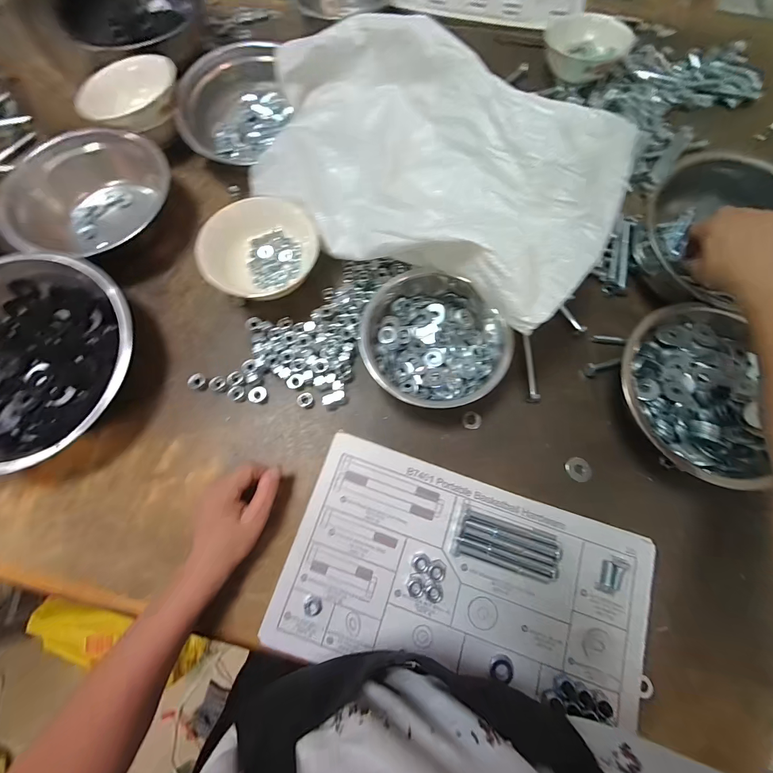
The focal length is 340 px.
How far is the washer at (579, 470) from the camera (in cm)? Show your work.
Edge pixels: (564, 469), (591, 469)
Actual span ≈ 3.3 cm
Span in pixels = 591 − 564 = 27 px
Depth = focal length × actual span / span in pixels = 340 × 3.3 / 27 = 41.6 cm
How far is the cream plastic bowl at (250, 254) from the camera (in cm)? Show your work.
Edge pixels: (194, 248), (320, 248)
Actual span ≈ 16.6 cm
Span in pixels = 320 − 194 = 126 px
Depth = focal length × actual span / span in pixels = 340 × 16.6 / 126 = 44.8 cm
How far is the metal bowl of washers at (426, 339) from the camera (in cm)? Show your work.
Edge pixels: (357, 340), (514, 340)
Actual span ≈ 19.3 cm
Span in pixels = 514 − 357 = 157 px
Depth = focal length × actual span / span in pixels = 340 × 19.3 / 157 = 41.8 cm
